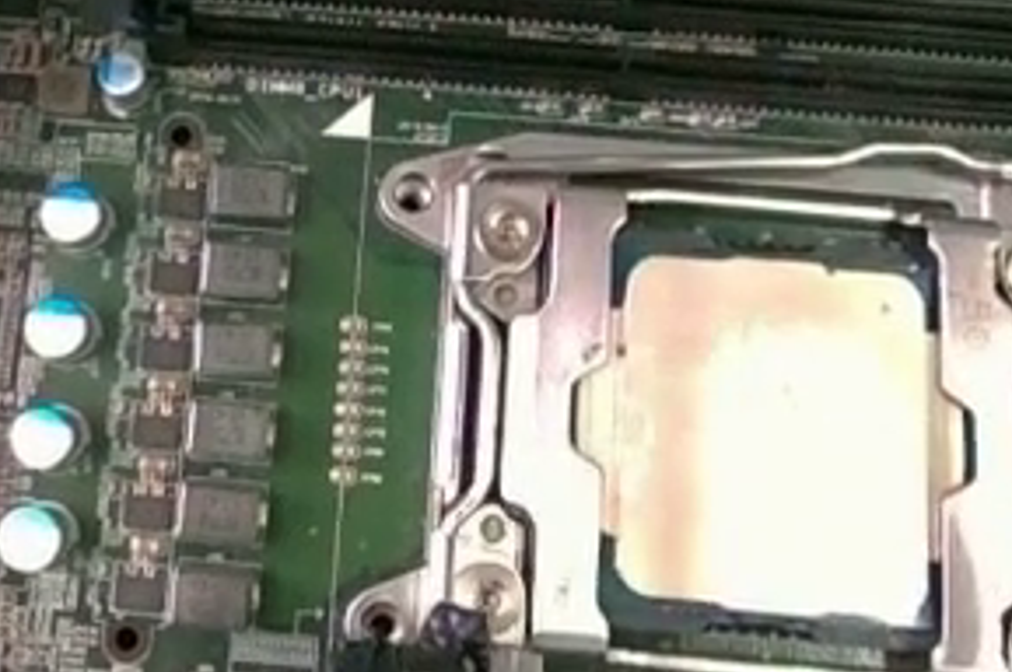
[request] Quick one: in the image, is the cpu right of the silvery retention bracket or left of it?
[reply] right
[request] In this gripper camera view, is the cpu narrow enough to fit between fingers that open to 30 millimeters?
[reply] No
